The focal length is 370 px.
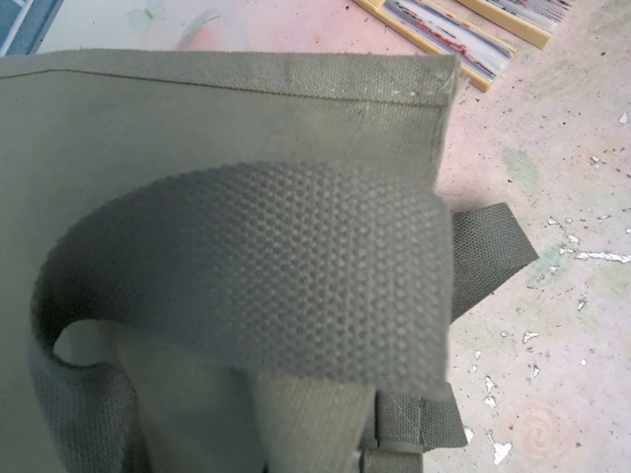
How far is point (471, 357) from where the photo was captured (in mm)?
278

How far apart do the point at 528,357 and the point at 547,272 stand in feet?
0.185

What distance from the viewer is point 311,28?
329mm

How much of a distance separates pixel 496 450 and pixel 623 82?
252 millimetres

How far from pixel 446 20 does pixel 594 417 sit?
284 millimetres

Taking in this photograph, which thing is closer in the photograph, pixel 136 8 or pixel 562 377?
pixel 562 377

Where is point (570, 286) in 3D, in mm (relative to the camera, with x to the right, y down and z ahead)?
(173, 33, 268)

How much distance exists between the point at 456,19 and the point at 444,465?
1.026 ft

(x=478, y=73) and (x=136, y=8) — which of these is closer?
(x=478, y=73)

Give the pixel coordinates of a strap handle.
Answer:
(259,274)

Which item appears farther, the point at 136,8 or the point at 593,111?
the point at 136,8

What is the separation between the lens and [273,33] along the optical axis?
1.108 feet

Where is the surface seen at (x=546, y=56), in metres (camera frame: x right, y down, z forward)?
(0.165, -0.121, 0.284)

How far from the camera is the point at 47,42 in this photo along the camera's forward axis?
1.338 feet

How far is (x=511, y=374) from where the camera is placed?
272 mm

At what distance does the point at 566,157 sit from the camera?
0.275 m

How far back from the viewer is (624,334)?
0.259 m

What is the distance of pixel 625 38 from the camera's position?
0.892 feet
